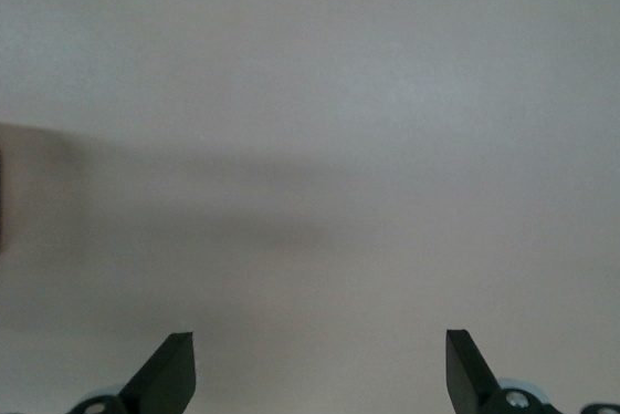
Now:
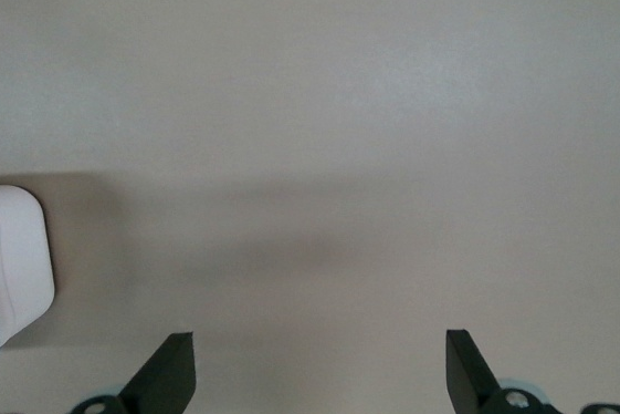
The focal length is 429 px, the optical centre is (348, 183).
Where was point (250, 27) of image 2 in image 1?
[268, 7]
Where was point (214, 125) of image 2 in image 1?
[210, 104]
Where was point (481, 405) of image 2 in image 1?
on the gripper
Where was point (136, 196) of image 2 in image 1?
[108, 164]
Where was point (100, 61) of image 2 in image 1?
[94, 9]
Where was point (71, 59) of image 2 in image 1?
out of view
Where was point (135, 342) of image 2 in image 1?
[78, 320]
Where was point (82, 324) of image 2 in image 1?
[21, 292]
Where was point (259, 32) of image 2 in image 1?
[276, 15]
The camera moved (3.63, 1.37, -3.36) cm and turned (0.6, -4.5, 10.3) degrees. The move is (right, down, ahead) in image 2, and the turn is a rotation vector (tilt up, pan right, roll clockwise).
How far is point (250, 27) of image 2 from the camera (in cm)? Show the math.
Same point in image 1: (268, 7)
Lens distortion: small
With the camera's turn undone = (268, 7) rotated by (-0.6, 4.5, -10.3) degrees = (273, 28)
Shift in x = 273 - 250 = 23 px
Pixels from centre = 273 - 348 = -75 px
Depth = (focal length × move right - pixels from centre × move ahead) / shift = (429 × 3.63 - (-75) × (-3.36)) / 23 = (1557.27 - 252) / 23 = 1305.27 / 23 = 56.8 cm
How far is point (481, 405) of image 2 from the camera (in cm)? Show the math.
Same point in image 1: it moves with the camera, so can't triangulate
Depth by eye ≈ 11.8 cm
